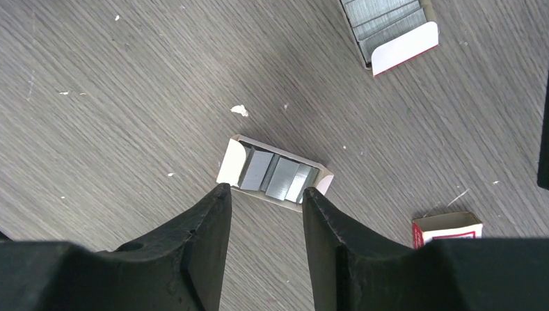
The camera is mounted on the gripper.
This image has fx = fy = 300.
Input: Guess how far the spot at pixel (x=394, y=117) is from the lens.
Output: 18.0 cm
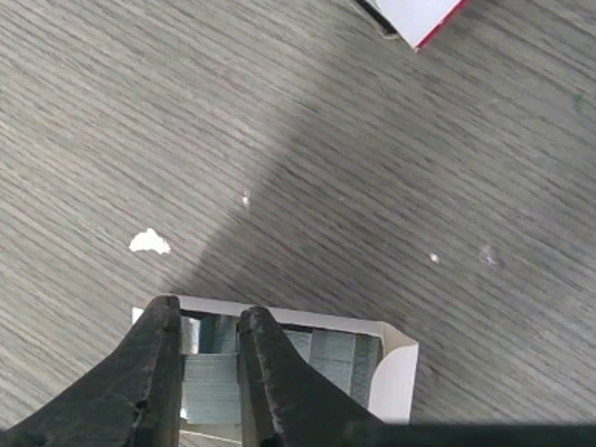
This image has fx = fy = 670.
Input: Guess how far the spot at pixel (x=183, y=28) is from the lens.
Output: 15.1 cm
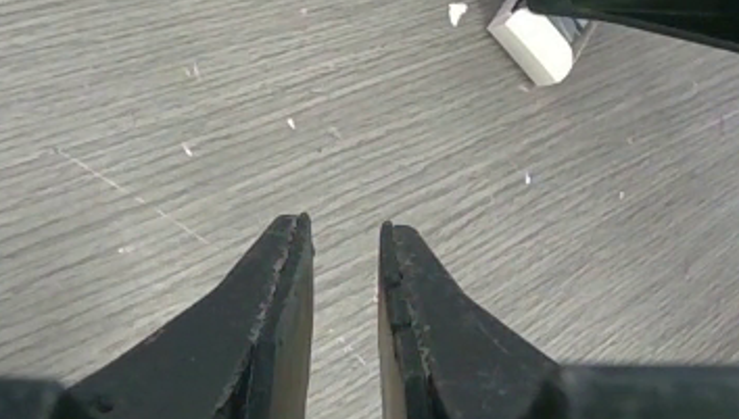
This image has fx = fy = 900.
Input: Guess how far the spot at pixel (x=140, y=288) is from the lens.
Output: 23.0 cm
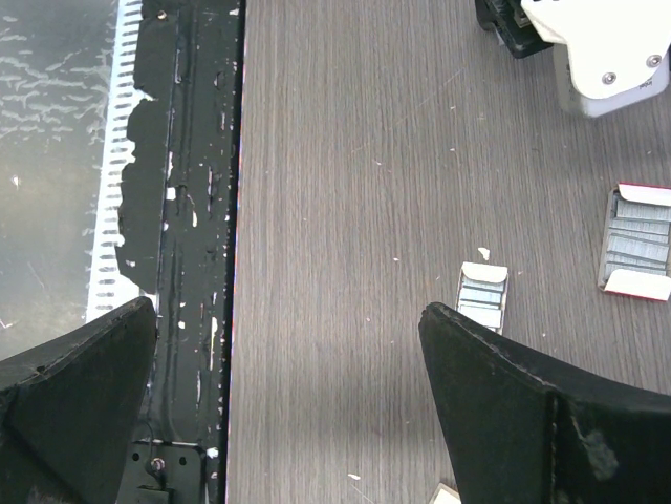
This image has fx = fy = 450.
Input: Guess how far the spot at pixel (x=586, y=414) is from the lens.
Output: 6.8 cm
